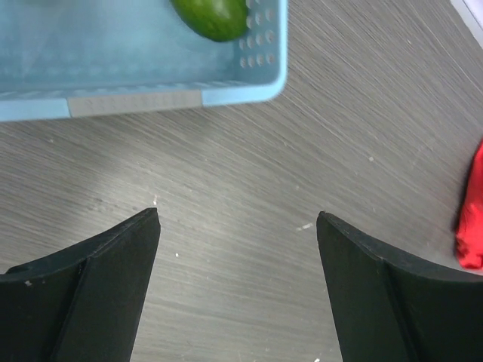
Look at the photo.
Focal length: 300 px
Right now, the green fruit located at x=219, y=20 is 15.6cm from the gripper tips.
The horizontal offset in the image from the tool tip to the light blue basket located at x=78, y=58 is 12.8cm left.
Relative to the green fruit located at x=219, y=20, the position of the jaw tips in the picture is lower.
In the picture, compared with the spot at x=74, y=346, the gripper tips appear higher.
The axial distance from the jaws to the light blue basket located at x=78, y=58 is 14.1cm.
